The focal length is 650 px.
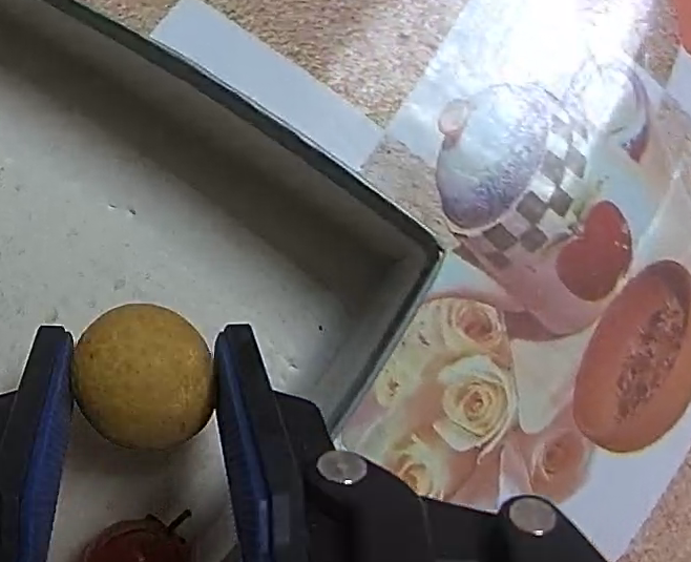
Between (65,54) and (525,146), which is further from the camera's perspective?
(525,146)

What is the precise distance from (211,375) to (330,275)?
0.153 feet

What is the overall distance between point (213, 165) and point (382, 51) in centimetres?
5.4

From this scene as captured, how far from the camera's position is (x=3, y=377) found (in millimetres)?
135

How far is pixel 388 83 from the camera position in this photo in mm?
159

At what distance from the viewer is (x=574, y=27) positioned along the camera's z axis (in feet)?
0.555

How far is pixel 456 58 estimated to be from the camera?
163 mm

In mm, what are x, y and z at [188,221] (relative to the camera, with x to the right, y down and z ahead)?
(-36, -14, 144)

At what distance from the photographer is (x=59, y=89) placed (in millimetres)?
138

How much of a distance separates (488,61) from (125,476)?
138 mm

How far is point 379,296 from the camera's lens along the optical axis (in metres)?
0.144

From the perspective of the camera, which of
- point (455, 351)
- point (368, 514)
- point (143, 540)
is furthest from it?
point (455, 351)

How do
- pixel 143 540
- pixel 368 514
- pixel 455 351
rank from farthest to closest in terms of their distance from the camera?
pixel 455 351 > pixel 143 540 > pixel 368 514

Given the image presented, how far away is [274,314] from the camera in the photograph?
0.148 metres

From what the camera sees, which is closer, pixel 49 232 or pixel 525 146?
pixel 49 232

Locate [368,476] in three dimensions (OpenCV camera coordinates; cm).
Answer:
(0.4, 2.5, 8.2)

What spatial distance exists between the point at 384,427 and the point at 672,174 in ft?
0.354

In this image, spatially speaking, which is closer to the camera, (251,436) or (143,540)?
(251,436)

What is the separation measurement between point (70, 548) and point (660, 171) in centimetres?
18.3

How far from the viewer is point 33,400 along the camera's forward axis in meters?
0.086

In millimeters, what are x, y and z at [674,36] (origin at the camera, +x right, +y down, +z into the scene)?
(109, -68, 175)

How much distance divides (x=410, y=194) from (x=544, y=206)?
0.037 metres

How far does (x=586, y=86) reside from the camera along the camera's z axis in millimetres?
168
